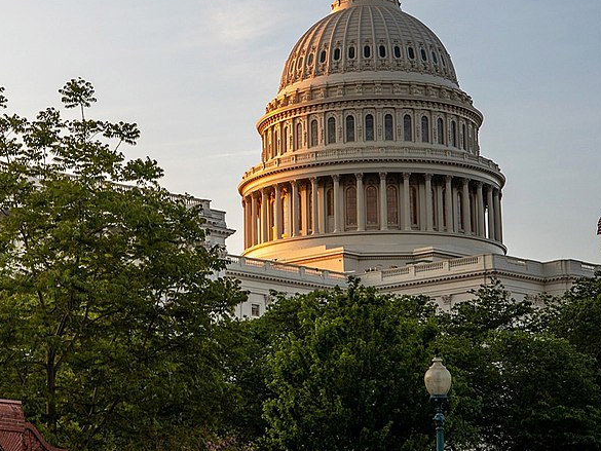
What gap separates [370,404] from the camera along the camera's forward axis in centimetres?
4849

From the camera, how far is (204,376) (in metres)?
42.7

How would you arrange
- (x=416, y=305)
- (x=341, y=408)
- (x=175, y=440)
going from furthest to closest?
(x=416, y=305) > (x=341, y=408) > (x=175, y=440)

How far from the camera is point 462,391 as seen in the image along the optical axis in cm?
5646

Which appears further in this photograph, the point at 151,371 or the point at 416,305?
the point at 416,305

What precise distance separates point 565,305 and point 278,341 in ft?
51.0

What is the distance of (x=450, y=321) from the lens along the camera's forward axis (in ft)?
244

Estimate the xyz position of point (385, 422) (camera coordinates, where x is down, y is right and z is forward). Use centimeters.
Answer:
(570, 246, 4909)

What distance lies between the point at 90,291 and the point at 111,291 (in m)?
0.59

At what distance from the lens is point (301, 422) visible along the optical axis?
4839 cm

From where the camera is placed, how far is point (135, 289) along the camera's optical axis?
1659 inches

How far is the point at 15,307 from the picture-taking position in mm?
40493

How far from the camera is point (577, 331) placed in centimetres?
6782

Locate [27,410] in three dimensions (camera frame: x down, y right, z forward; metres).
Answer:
(4.44, -6.55, 40.17)

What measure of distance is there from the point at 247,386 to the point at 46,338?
19.6 m

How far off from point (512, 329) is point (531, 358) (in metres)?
9.61

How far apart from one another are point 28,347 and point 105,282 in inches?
97.4

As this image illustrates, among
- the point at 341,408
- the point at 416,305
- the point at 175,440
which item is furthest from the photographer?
the point at 416,305

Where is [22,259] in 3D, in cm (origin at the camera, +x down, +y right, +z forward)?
(87, -712, 4281)

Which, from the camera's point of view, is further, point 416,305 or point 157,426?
point 416,305

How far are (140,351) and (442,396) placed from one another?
10506mm

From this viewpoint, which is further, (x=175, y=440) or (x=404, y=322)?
(x=404, y=322)

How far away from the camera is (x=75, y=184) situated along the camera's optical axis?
43167 mm
